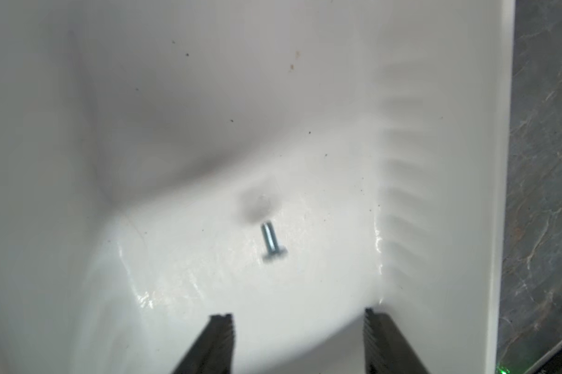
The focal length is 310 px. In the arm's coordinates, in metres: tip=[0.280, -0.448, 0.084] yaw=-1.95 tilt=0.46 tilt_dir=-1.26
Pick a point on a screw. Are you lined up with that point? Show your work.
Screw: pixel (275, 251)
Spot straight below the gripper: (248, 248)
Error right in the image ≈ 0.014 m
Error up in the image ≈ -0.004 m
Image right, in the arm's axes = (cos(yaw), sin(yaw)) = (cos(-1.95), sin(-1.95)) = (-0.370, -0.929)
Image up, in the arm's axes = (-sin(yaw), cos(yaw)) = (0.929, -0.370)
Move = error right · image right + error up · image up = 0.014 · (-0.370, -0.929) + (-0.004) · (0.929, -0.370) = (-0.009, -0.012) m
Goal = tip + move = (0.280, -0.448) + (-0.009, -0.012) = (0.271, -0.460) m
Length of the move = √((-0.009)² + (-0.012)²) = 0.015 m
Lined up (within 0.02 m)? 0.015 < 0.02, so yes
